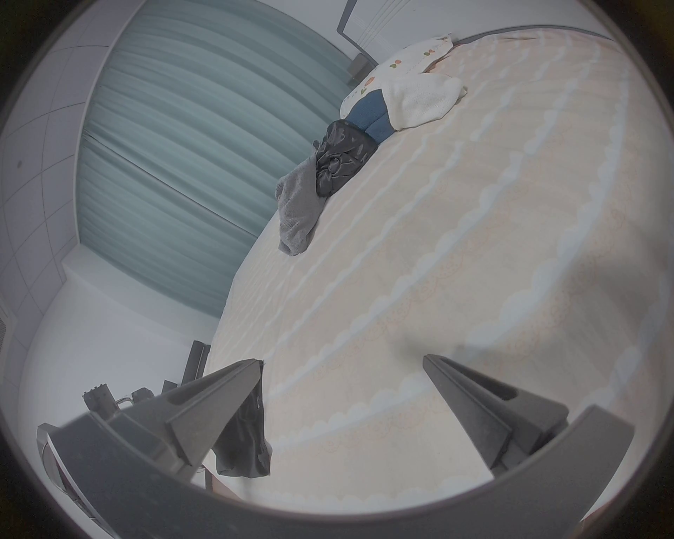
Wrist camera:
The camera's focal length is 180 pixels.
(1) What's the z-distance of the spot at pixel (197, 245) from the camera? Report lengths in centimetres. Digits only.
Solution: 163.9
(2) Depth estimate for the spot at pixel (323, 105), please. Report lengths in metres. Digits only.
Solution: 1.075
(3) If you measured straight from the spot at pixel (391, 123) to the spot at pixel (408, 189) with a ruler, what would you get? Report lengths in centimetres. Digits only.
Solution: 19.5
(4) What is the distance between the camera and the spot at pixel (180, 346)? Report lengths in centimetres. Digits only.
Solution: 186.1
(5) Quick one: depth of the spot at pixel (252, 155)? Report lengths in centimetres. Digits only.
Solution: 123.2
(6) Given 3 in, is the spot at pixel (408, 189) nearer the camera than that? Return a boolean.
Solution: false
